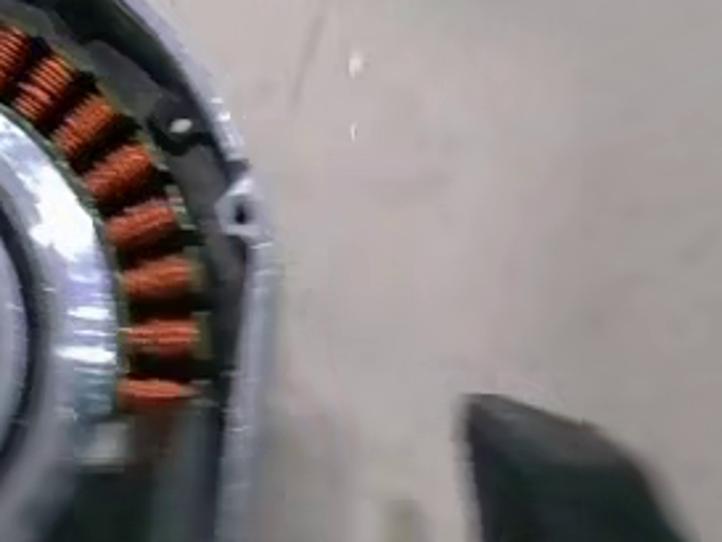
Could you estimate how far point (667, 218) is from the camera?

5.3 inches

How much more depth does point (342, 54) have than point (149, 281)?

1.0 inches

Is point (585, 80) more than 2 inches from where the picture was taken? Write 1 for yes and 0 for no.

1

How far from the camera would you say point (564, 218) is?

5.3 inches

